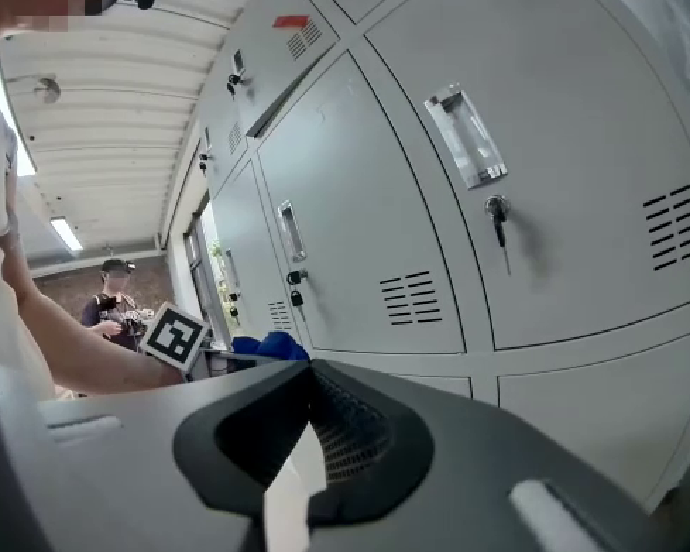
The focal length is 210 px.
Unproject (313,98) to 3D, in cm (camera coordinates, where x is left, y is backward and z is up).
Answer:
(3.8, -26.0, 27.0)

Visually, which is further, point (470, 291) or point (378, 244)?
point (378, 244)

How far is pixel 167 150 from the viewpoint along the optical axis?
5.461 feet

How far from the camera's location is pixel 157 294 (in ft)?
10.055

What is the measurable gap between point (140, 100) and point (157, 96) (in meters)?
0.160

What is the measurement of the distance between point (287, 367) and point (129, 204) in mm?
3918

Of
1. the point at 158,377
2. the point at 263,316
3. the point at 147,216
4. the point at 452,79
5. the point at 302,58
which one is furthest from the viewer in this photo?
the point at 147,216

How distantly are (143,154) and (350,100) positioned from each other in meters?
2.806

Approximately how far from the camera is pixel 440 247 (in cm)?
21.8

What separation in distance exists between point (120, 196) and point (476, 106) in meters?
3.774

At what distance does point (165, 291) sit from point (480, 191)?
4.602 metres

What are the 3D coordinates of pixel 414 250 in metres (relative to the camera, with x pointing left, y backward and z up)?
(-0.077, -0.235, 0.027)

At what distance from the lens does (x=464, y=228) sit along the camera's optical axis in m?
0.198

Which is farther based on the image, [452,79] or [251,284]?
[251,284]

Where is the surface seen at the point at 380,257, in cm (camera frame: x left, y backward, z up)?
(-4.4, -26.3, 2.2)

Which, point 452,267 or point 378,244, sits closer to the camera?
point 452,267

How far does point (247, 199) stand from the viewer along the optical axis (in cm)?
42.3

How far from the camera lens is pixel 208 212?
8.673 feet

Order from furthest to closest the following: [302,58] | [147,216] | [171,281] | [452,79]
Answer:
[171,281] → [147,216] → [302,58] → [452,79]

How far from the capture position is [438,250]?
22.0 centimetres

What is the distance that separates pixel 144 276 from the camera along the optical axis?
2.943 m

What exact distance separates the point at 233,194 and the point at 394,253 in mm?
432

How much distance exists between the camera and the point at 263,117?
322 millimetres
